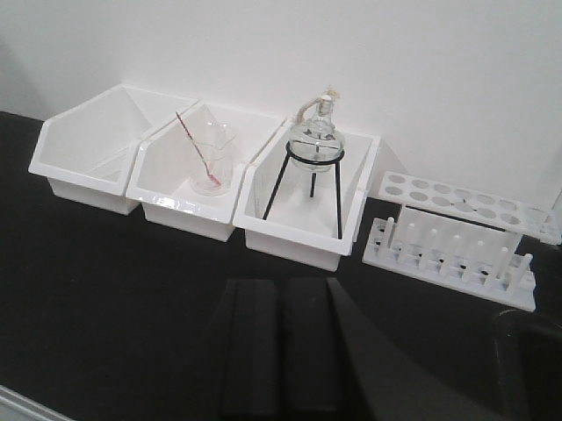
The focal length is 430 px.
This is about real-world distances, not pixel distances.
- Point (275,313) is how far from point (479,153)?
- approx. 0.648 m
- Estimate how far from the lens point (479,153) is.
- approx. 0.663 m
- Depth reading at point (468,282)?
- approx. 0.584 m
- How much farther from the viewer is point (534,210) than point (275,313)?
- approx. 0.492 m
